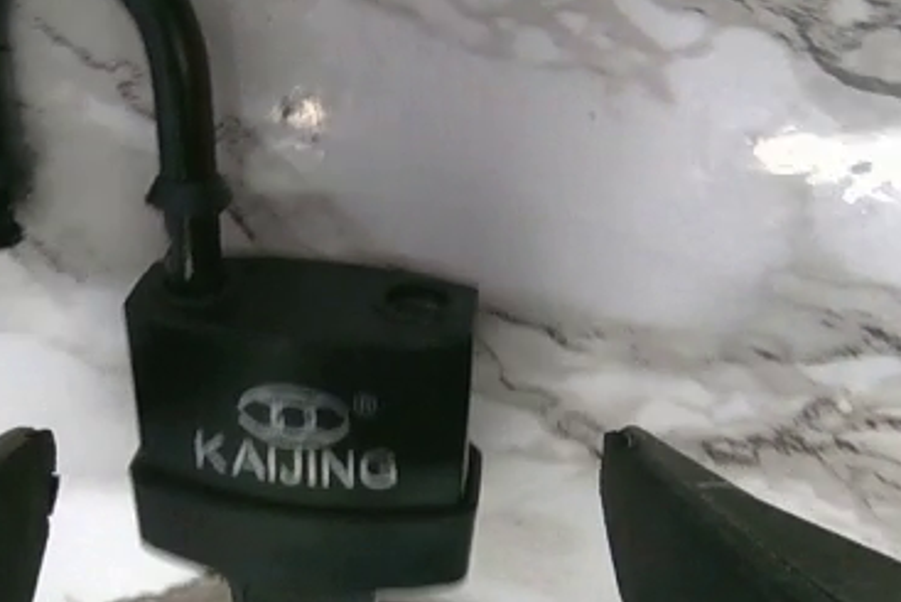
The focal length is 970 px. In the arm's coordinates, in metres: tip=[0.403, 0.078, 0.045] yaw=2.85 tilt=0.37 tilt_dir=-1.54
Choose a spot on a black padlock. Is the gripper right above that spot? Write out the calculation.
Black padlock: pixel (308, 465)
Going straight down, the gripper lands at: (326, 445)
Offset right in the image ≈ -0.002 m
Offset up in the image ≈ -0.001 m
Image right, in the arm's axes = (cos(yaw), sin(yaw)) = (cos(2.85), sin(2.85)) = (-0.958, 0.287)
Image up, in the arm's axes = (-sin(yaw), cos(yaw)) = (-0.287, -0.958)
Move = offset right × image right + offset up × image up = -0.002 × (-0.958, 0.287) + (-0.001) × (-0.287, -0.958) = (0.002, 0.000) m
Target = tip + move = (0.403, 0.078) + (0.002, 0.000) = (0.405, 0.078) m
Length of the move = √(0.002² + 0.000²) = 0.002 m
Lined up (within 0.02 m)? 0.002 < 0.02, so yes
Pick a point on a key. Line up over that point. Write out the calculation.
Key: pixel (200, 595)
Going straight down, the gripper lands at: (326, 445)
Offset right in the image ≈ -0.034 m
Offset up in the image ≈ -0.062 m
Image right, in the arm's axes = (cos(yaw), sin(yaw)) = (cos(2.85), sin(2.85)) = (-0.958, 0.287)
Image up, in the arm's axes = (-sin(yaw), cos(yaw)) = (-0.287, -0.958)
Move = offset right × image right + offset up × image up = -0.034 × (-0.958, 0.287) + (-0.062) × (-0.287, -0.958) = (0.050, 0.050) m
Target = tip + move = (0.403, 0.078) + (0.050, 0.050) = (0.453, 0.128) m
Length of the move = √(0.050² + 0.050²) = 0.071 m
Lined up already (within 0.02 m)? 0.071 ≥ 0.02, so no
